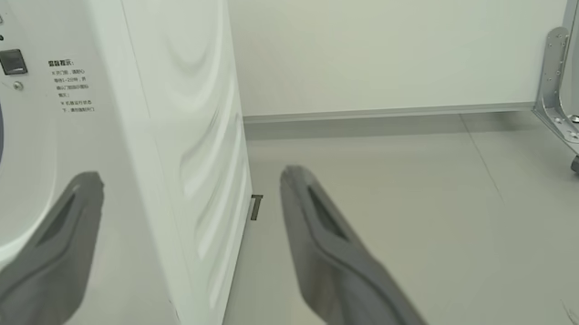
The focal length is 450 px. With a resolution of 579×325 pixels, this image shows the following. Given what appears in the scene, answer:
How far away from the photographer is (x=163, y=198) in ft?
1.347

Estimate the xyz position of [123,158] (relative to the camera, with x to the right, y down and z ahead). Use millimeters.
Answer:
(-134, -2, 348)

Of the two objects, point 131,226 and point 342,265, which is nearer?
point 342,265

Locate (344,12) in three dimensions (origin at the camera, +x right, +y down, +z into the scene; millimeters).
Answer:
(107, -299, 913)

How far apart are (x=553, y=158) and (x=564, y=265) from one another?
29.1 centimetres

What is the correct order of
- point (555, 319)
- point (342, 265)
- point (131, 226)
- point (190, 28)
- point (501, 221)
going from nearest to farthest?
point (342, 265) < point (131, 226) < point (190, 28) < point (555, 319) < point (501, 221)

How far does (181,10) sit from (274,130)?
69.8 centimetres

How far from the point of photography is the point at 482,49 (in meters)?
0.964

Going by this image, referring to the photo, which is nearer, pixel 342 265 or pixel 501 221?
pixel 342 265

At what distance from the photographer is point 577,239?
78.7cm

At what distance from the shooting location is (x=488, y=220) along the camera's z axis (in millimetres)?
832

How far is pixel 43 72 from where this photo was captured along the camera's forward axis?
309 mm

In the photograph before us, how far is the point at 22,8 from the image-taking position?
0.279m

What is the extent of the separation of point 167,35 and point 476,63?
0.749 meters

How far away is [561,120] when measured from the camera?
0.976m

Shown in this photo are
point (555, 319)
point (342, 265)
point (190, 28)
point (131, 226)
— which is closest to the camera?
point (342, 265)

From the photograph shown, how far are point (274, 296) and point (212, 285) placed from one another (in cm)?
14.5

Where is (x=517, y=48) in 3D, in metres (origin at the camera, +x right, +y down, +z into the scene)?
(0.438, -0.225, 0.963)

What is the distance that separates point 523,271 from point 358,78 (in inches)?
18.11

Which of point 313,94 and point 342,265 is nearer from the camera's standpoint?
point 342,265

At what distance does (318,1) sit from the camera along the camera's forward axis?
35.46 inches

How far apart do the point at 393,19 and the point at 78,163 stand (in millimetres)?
741

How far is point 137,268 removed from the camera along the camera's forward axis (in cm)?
42.2
